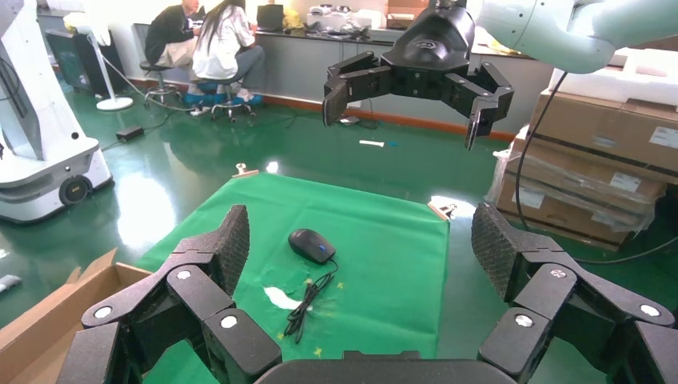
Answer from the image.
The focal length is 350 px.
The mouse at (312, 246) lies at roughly 0.700 m from the camera.
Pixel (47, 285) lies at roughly 1.616 m from the camera.
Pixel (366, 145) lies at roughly 2.684 m from the camera.
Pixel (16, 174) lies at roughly 1.712 m from the camera.
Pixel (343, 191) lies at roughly 0.911 m from the camera.
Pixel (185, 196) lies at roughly 2.194 m from the camera.
